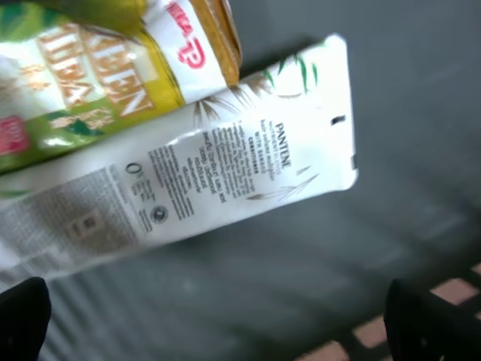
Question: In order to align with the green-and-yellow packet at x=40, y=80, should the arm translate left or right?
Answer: Left.

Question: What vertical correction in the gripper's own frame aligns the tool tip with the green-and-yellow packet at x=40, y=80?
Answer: Up 54 mm.

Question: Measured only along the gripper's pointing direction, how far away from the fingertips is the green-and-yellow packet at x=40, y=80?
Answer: 49 mm.

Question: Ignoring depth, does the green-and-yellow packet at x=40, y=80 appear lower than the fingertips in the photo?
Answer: No.

